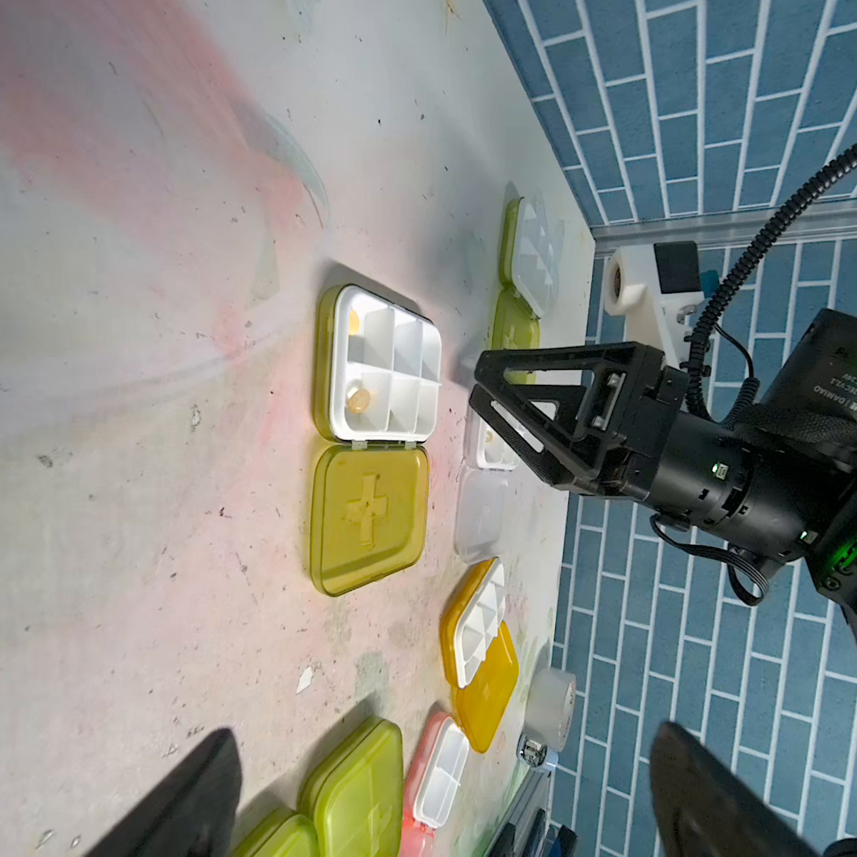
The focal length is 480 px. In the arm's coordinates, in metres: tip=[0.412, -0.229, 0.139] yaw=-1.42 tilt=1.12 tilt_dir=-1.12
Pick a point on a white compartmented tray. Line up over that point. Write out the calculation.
White compartmented tray: pixel (386, 343)
Where the gripper would land: (93, 596)
Error right in the image ≈ 0.137 m
Error up in the image ≈ 0.073 m
Image right, in the arm's axes = (cos(yaw), sin(yaw)) = (cos(-1.42), sin(-1.42)) = (0.150, -0.989)
Image up, in the arm's axes = (-sin(yaw), cos(yaw)) = (0.989, 0.150)
Move = error right × image right + error up × image up = 0.137 × (0.150, -0.989) + 0.073 × (0.989, 0.150) = (0.093, -0.125) m
Goal = tip + move = (0.412, -0.229) + (0.093, -0.125) = (0.505, -0.354) m
Length of the move = √(0.093² + (-0.125)²) = 0.156 m
Lined up before moving (within 0.02 m)? 0.156 ≥ 0.02, so no
